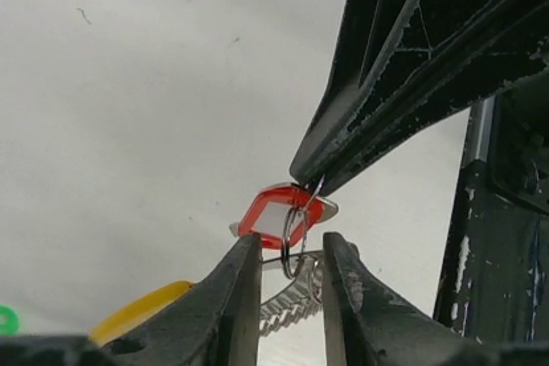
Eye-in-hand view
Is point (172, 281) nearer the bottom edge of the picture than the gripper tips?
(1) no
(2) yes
2
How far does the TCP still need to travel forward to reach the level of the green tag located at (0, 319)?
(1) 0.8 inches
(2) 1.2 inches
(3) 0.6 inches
2
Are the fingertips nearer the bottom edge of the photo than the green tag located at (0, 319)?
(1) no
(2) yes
1
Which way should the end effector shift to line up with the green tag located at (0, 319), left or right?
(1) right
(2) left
2
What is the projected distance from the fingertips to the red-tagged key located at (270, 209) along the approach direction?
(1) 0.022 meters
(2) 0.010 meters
2
